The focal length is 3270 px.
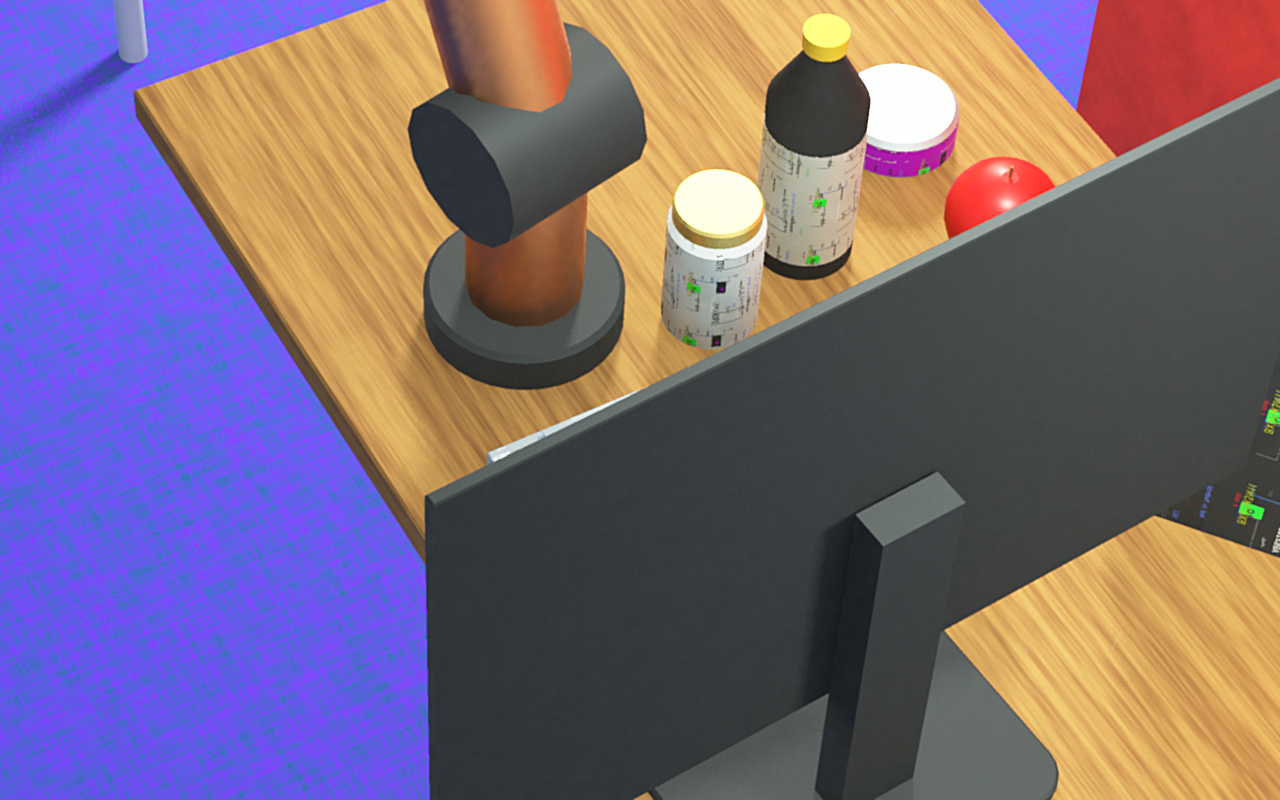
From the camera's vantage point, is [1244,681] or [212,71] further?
[212,71]

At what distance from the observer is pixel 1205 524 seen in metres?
2.097

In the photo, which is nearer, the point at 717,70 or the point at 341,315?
the point at 341,315

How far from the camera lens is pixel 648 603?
168.7 cm

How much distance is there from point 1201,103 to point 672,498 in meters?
1.279

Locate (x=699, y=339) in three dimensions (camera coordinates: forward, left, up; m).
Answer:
(2.171, -0.039, 0.040)

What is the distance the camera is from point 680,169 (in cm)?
228.9

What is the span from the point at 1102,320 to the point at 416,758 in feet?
3.673

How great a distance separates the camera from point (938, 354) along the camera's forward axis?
1684 millimetres

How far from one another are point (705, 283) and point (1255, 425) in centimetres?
37.5

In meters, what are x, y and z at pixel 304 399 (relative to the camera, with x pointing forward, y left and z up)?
(2.976, 0.305, 0.000)

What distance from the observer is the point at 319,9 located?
3.299 metres

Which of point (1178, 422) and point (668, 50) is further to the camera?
point (668, 50)

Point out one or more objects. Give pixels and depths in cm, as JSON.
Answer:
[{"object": "can", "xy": [908, 121], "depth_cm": 227.9}, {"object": "jar", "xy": [713, 259], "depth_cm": 210.9}]

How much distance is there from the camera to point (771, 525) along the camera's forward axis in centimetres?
170.6

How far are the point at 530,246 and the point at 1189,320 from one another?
1.515ft

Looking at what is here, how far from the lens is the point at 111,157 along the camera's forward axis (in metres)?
3.158

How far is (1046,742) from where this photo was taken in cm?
199.6
